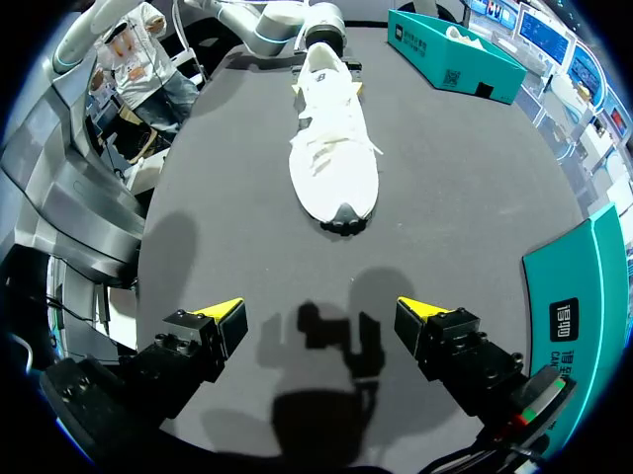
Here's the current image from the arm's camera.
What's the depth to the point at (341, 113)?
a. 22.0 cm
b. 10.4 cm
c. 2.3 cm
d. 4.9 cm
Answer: a
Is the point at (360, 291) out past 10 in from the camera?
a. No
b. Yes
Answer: a
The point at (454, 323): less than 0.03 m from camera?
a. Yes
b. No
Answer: b
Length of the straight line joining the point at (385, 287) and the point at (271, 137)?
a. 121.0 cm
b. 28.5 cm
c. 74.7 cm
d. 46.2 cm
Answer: b
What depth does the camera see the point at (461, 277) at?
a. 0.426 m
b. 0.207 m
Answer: b
